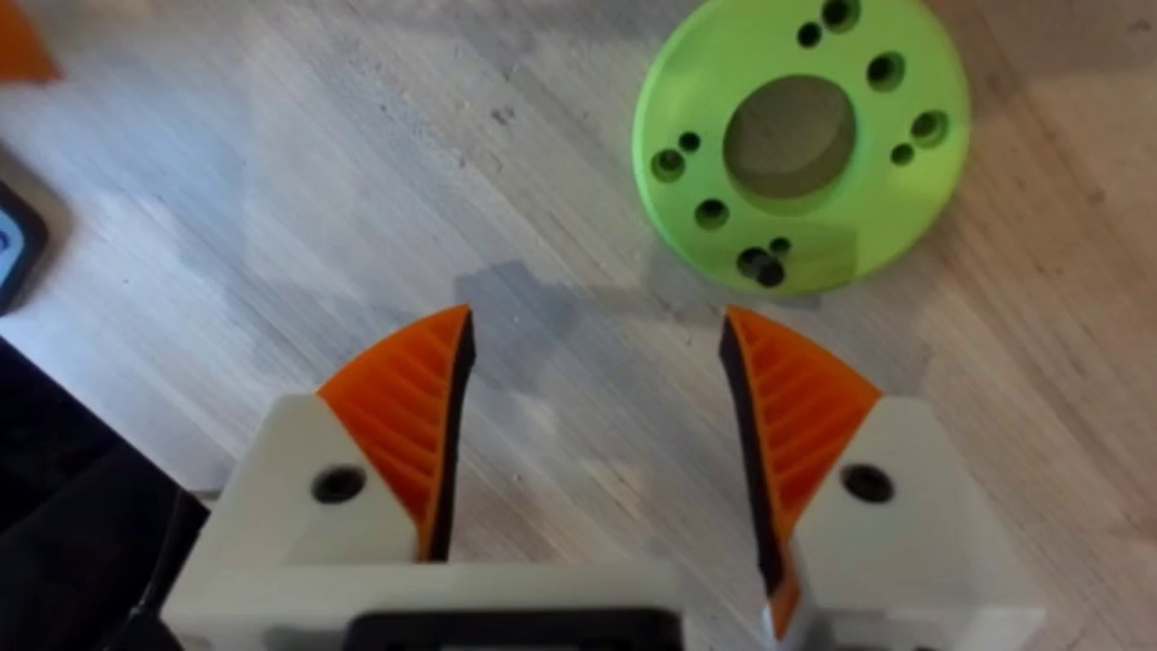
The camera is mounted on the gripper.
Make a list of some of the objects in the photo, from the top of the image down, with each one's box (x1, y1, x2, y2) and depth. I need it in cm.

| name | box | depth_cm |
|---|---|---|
| green plastic disc | [633, 0, 971, 295] | 17.3 |
| black plastic part | [0, 183, 47, 315] | 26.0 |

